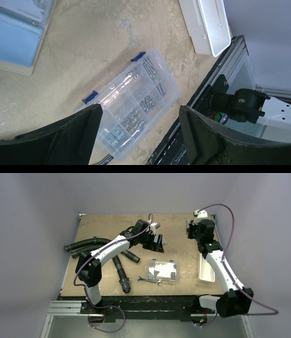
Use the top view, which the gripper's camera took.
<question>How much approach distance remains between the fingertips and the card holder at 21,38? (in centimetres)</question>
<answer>In the pointing direction, the distance still to close between the jaws and the card holder at 21,38 is 10.5 centimetres.</answer>
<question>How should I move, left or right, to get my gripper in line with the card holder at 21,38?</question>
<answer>The side of the gripper that the card holder at 21,38 is on is the left.</answer>
